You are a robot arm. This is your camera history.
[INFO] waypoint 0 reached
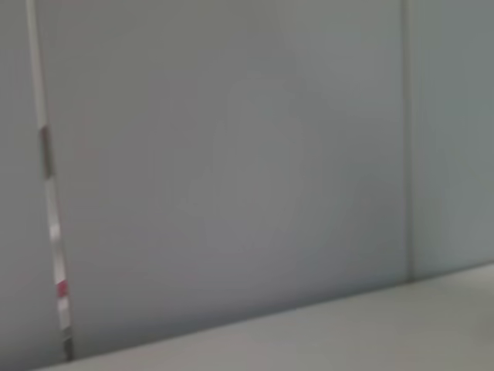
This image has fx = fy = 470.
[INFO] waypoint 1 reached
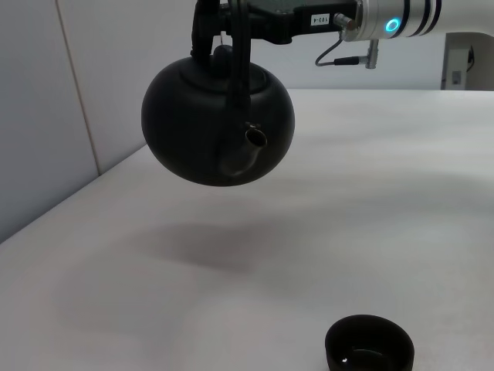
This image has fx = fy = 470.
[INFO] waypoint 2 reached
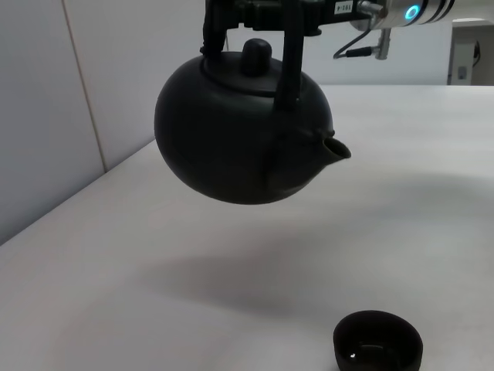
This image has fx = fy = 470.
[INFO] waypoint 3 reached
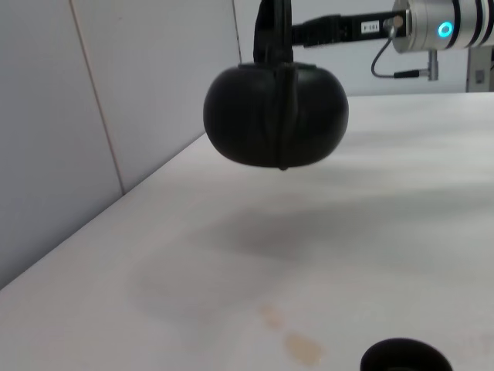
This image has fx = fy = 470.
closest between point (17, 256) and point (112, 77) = point (17, 256)
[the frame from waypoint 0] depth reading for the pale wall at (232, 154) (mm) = 470
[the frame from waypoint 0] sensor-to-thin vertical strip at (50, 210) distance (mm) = 406
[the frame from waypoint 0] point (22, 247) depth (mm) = 400
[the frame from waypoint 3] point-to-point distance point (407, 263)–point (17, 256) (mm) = 386
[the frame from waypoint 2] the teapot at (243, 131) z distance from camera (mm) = 285
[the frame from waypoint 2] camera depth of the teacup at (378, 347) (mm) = 307
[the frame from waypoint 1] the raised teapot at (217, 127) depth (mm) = 339
